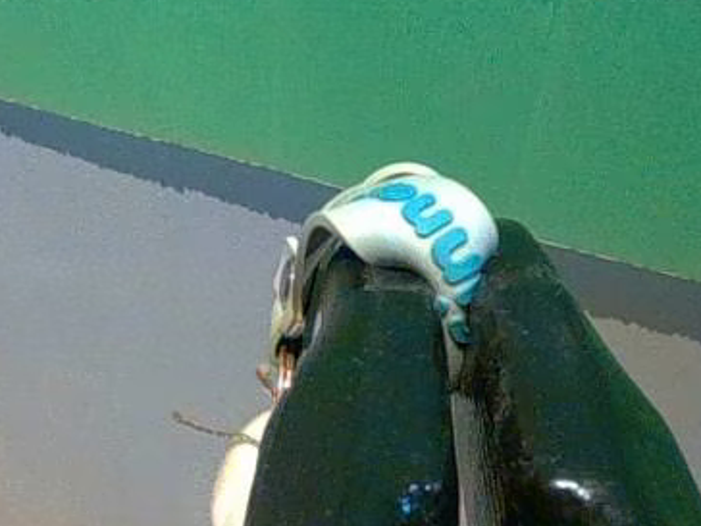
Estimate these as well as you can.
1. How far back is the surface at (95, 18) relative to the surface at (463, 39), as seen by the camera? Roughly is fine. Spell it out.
Five centimetres
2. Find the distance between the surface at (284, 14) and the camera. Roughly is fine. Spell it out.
Twenty-four centimetres
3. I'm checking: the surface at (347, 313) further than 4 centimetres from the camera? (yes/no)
Yes
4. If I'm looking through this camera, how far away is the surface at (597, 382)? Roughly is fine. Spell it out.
Seven centimetres
